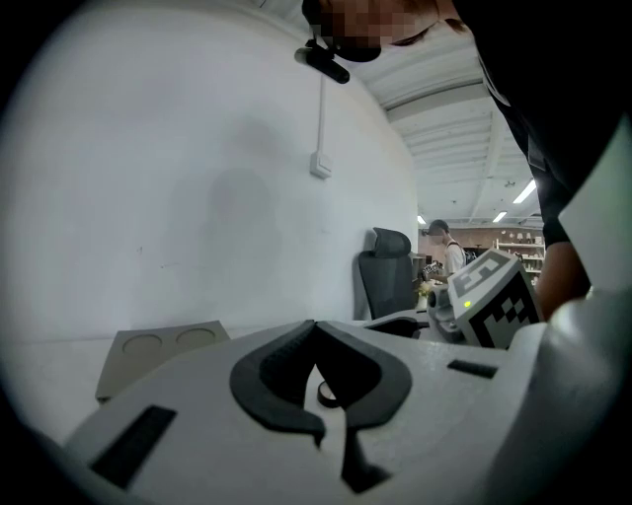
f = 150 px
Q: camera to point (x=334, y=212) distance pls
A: 24.7 inches
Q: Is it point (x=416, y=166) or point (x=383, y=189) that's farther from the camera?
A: point (x=416, y=166)
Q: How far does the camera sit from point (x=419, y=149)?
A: 54.5 inches
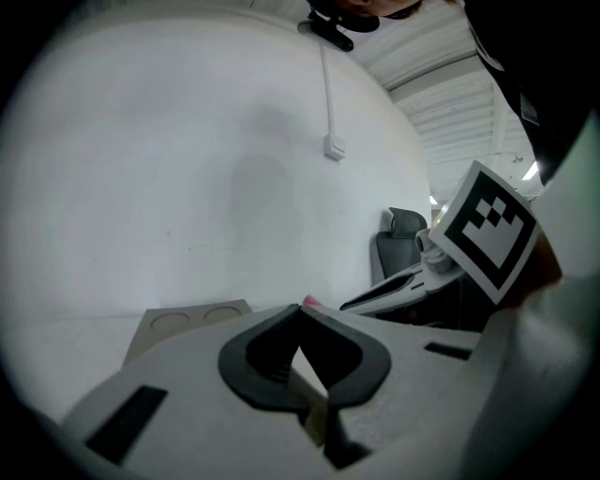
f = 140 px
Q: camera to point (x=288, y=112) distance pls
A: 15.4 inches
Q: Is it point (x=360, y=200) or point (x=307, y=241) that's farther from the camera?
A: point (x=360, y=200)
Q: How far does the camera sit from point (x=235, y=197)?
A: 13.5 inches
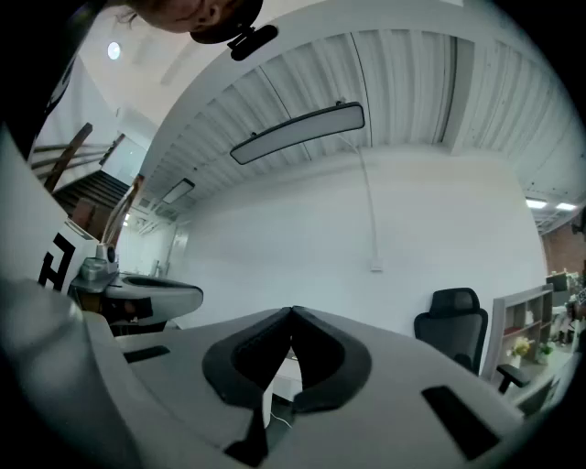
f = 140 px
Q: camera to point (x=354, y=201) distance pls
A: 37.1 inches
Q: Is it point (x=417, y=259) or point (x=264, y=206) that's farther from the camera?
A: point (x=264, y=206)
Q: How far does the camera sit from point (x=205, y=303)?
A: 44.4 inches
